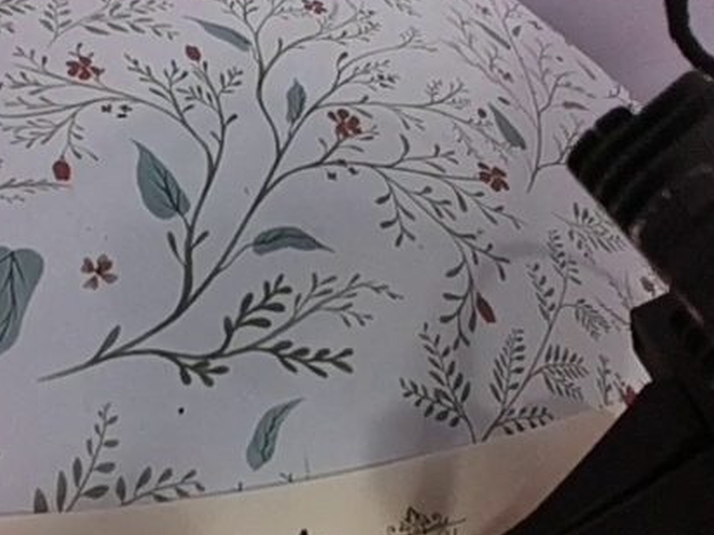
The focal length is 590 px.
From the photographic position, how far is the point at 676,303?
0.142m

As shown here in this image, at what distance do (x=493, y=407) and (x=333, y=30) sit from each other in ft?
0.640

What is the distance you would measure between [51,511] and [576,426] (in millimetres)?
174

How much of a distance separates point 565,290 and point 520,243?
28 mm

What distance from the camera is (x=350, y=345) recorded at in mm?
177

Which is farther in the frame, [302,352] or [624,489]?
[302,352]

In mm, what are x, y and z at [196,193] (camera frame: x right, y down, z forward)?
(-51, -24, 181)

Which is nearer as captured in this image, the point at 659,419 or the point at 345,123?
the point at 659,419

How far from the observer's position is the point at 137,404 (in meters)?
0.136

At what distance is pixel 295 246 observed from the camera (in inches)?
7.41

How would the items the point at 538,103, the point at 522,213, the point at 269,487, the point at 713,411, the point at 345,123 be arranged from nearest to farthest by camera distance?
the point at 713,411 < the point at 269,487 < the point at 345,123 < the point at 522,213 < the point at 538,103

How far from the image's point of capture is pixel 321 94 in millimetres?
242

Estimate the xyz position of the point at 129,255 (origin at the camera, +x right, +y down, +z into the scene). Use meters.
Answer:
(-0.064, -0.003, 0.158)

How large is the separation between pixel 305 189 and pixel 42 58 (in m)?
0.109

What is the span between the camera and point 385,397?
6.77 inches

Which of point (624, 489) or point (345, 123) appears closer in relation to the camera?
point (624, 489)

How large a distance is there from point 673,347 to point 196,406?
12.1 centimetres

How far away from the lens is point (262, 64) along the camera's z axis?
236 mm

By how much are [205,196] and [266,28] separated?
0.112 m

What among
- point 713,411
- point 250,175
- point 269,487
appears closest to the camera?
point 713,411

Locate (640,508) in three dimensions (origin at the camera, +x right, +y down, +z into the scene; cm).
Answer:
(6.2, 5.1, 11.1)

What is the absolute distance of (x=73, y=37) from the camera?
0.196 meters

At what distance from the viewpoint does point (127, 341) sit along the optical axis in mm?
144
